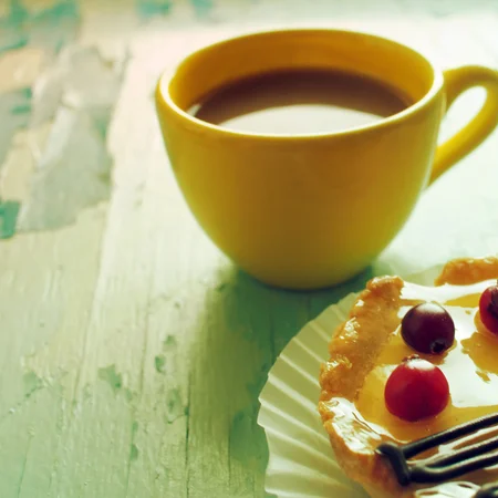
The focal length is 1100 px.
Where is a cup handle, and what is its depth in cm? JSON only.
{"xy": [478, 122], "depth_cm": 35.4}
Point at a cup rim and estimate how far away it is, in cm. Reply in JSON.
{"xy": [275, 136], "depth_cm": 30.2}
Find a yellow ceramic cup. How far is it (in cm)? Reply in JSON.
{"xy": [322, 172], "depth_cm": 30.8}
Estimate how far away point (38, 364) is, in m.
0.33
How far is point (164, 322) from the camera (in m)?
0.34
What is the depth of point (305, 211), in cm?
31.6
